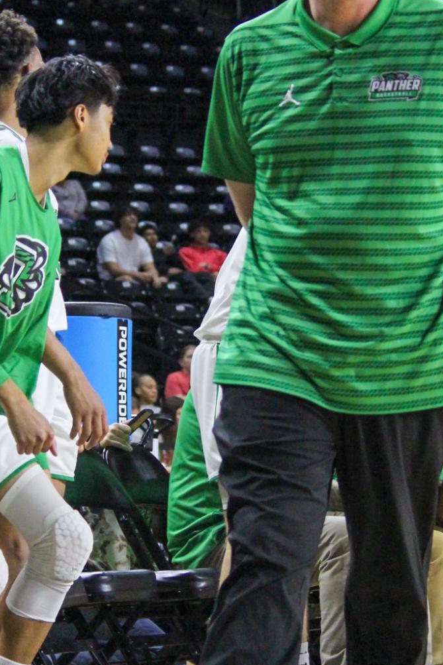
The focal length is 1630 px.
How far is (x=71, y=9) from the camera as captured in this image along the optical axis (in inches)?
640

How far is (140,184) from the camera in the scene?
595 inches

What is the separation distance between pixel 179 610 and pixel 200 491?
0.38 metres

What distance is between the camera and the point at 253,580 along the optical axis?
2724 mm

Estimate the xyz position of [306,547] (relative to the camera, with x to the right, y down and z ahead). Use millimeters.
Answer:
(146, 368, 2790)

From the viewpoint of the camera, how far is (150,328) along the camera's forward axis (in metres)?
12.7

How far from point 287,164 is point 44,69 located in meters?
1.36

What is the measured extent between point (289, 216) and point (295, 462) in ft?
1.46

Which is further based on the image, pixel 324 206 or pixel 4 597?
pixel 4 597

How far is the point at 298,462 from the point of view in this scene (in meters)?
2.79

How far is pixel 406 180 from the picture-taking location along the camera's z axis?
112 inches

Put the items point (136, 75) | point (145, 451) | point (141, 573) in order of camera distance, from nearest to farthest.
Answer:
point (141, 573) → point (145, 451) → point (136, 75)

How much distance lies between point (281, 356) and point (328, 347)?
0.08m

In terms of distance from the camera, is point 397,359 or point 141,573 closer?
point 397,359

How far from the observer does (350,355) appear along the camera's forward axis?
9.25 ft

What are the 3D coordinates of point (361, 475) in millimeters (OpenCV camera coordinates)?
(248, 252, 2874)

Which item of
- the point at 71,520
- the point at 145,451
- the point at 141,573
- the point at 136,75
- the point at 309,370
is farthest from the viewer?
the point at 136,75

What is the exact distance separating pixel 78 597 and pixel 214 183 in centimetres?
1162

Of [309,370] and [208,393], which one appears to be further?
[208,393]

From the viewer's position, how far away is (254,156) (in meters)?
3.04

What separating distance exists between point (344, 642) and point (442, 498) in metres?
0.75

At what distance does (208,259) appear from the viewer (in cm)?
1404

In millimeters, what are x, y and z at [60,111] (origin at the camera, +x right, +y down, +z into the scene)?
(-402, -551, 4064)
